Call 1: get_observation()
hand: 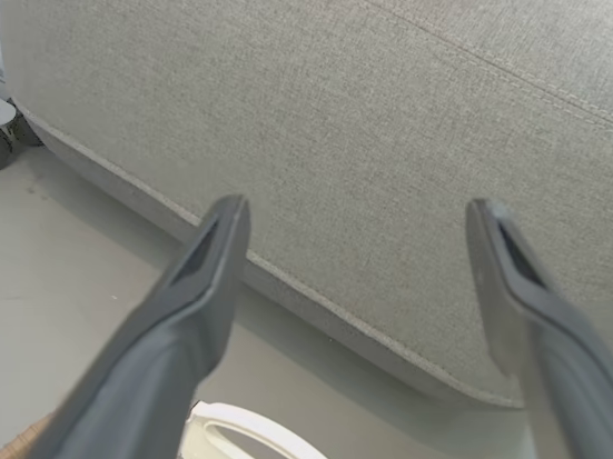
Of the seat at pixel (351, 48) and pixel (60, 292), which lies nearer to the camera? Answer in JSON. {"value": "seat at pixel (351, 48)"}
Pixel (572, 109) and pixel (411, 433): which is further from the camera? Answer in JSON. {"value": "pixel (411, 433)"}
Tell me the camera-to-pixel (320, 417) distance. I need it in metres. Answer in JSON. {"value_m": 0.48}
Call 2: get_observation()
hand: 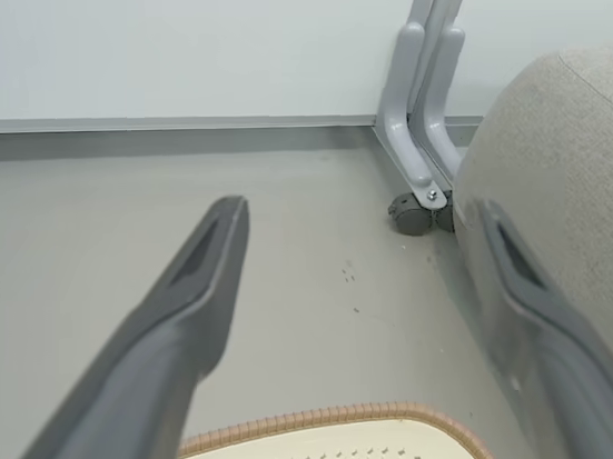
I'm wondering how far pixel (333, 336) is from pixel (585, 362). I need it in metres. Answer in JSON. {"value_m": 0.58}
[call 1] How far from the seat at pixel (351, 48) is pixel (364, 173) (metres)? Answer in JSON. {"value_m": 0.07}
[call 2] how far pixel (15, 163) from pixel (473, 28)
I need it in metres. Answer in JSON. {"value_m": 0.68}
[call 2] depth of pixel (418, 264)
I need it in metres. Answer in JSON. {"value_m": 0.74}
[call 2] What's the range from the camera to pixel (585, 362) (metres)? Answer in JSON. {"value_m": 0.07}
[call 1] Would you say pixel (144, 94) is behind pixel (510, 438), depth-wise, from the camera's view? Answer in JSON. {"value": false}
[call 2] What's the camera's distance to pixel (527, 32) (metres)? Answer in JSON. {"value_m": 0.81}
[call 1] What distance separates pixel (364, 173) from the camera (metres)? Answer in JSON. {"value_m": 0.33}
